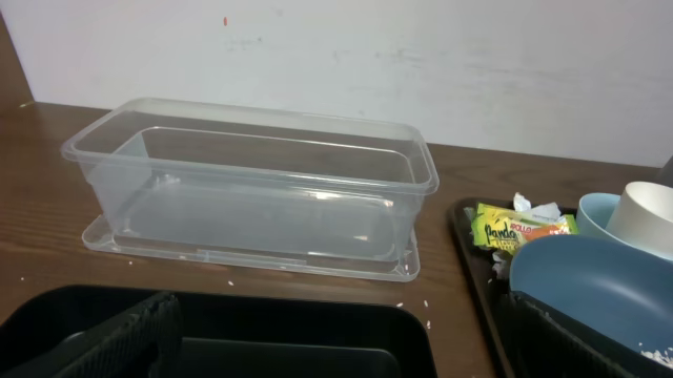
The horizontal direction the white cup at pixel column 641, row 219 must move in the image to reach the black tray at pixel column 250, row 336 is left.
Vertical direction of the white cup at pixel column 641, row 219 from the black tray at pixel column 250, row 336 in the frame: up
